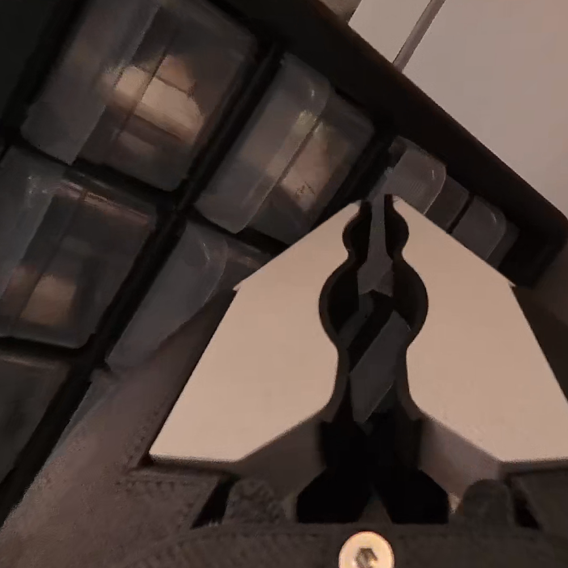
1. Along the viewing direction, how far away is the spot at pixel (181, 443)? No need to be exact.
around 3 inches
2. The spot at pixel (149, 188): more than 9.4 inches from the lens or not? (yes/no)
no
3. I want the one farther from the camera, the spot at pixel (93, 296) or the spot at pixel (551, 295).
the spot at pixel (551, 295)
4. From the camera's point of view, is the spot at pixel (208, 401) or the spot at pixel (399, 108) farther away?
the spot at pixel (399, 108)
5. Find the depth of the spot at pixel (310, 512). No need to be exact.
around 10 inches
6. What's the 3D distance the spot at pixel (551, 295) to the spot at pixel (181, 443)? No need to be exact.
around 7 inches
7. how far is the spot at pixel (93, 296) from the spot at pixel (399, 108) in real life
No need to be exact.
around 4 inches
